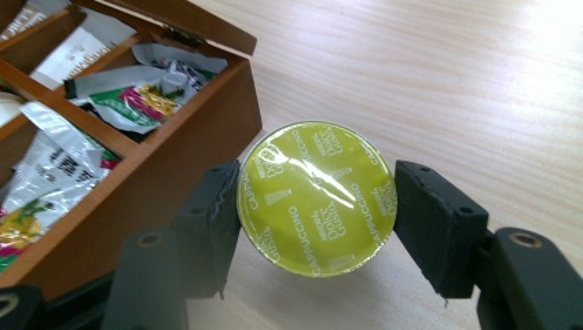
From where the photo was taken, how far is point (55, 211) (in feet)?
0.368

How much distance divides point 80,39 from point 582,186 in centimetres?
28.6

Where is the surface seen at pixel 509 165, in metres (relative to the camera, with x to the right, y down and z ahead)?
(0.116, 0.001, 0.158)

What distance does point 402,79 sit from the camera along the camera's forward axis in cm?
19.8

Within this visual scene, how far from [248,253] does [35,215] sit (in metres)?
0.085

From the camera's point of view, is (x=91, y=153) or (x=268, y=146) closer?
(x=268, y=146)

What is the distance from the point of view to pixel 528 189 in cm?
15.0

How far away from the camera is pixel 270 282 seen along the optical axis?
0.443ft

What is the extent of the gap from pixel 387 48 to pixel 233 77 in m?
0.132

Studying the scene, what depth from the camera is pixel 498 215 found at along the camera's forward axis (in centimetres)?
14.4

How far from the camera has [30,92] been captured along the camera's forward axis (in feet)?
0.451

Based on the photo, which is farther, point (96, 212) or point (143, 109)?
point (143, 109)

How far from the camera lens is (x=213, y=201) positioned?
0.074 metres

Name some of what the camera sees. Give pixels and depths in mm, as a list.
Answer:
- green-lidded Dolce Gusto cappuccino capsule (316,198): 87 mm
- wooden box (165,186): 130 mm

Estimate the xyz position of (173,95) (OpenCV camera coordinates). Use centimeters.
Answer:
(-5.7, -3.4, 14.6)

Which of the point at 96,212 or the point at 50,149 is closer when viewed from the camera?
the point at 96,212

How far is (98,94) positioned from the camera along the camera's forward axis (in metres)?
0.143
